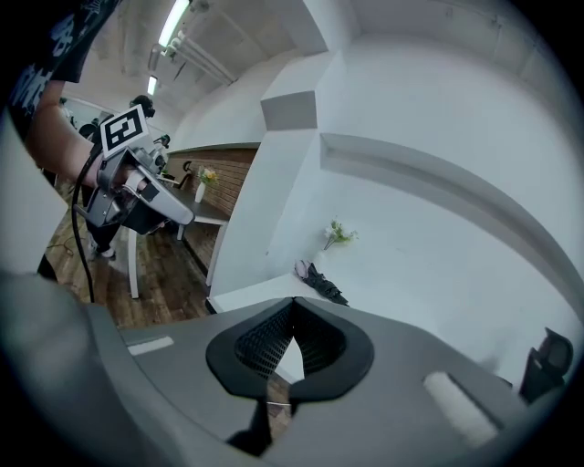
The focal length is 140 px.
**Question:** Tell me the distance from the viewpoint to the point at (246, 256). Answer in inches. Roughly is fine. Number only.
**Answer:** 31

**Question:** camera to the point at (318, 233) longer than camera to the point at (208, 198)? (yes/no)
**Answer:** no

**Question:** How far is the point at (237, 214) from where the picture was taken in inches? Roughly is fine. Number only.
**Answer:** 35

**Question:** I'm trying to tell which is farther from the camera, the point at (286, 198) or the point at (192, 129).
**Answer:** point at (192, 129)

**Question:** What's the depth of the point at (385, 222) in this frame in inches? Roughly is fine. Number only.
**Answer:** 24

